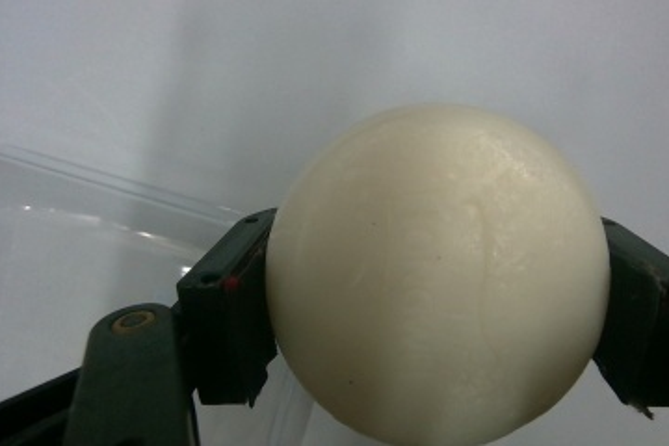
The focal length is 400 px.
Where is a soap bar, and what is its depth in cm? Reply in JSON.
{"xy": [437, 255], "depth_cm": 6.8}
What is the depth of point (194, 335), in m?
0.069
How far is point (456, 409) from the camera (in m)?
0.071
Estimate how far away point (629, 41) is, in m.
0.126
